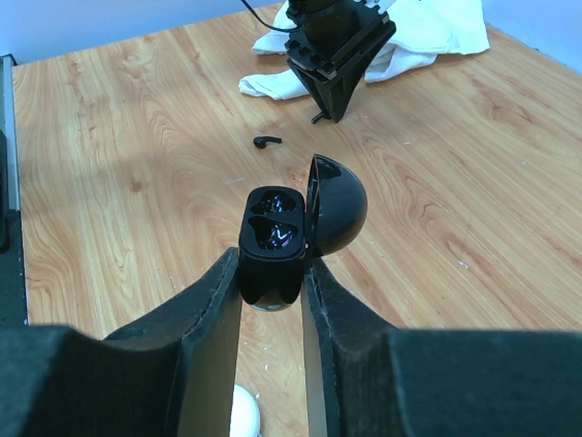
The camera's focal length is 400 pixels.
So which is further, the spot at x=346, y=293 or the spot at x=379, y=193? Answer in a sentence.

Of the spot at x=346, y=293 and the spot at x=379, y=193, the one farther from the camera is the spot at x=379, y=193.

So which is further, the spot at x=38, y=142 or the spot at x=354, y=18? Answer in a sentence.

Of the spot at x=38, y=142 and the spot at x=354, y=18, the one farther from the camera is the spot at x=38, y=142.

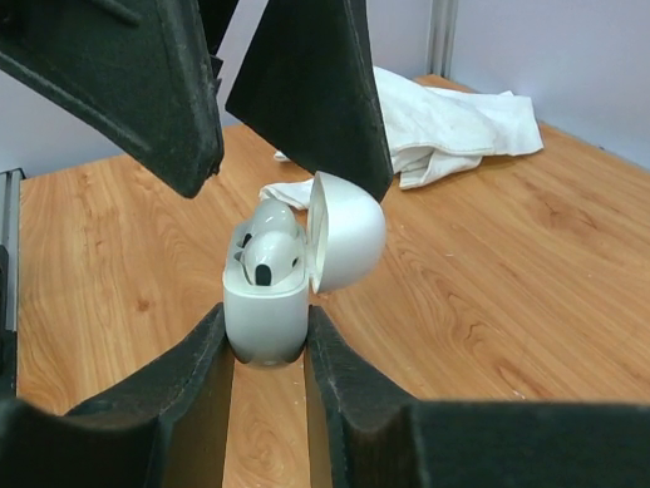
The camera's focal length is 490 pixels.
So which is further, the spot at x=279, y=486 or the spot at x=260, y=11? Answer in a sentence.

Of the spot at x=279, y=486 and the spot at x=260, y=11, the one farther from the camera is the spot at x=260, y=11.

So which is further, the spot at x=599, y=154 or the spot at x=350, y=260? Answer in a sentence.

Of the spot at x=599, y=154 and the spot at x=350, y=260, the one farther from the camera is the spot at x=599, y=154.

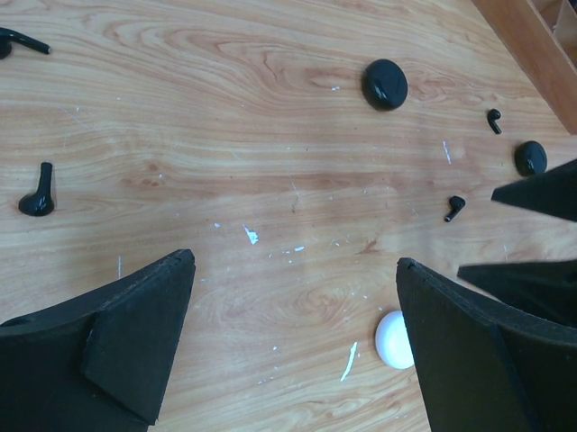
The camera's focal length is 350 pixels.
So which is further, the spot at x=23, y=274 or the spot at x=136, y=134? Answer in a sentence.

Of the spot at x=23, y=274 and the spot at x=136, y=134, the one farther from the camera is the spot at x=136, y=134.

So which is further, the spot at x=116, y=339 or the spot at x=296, y=417? Answer in a sentence.

Of the spot at x=116, y=339 and the spot at x=296, y=417, the one farther from the camera is the spot at x=296, y=417.

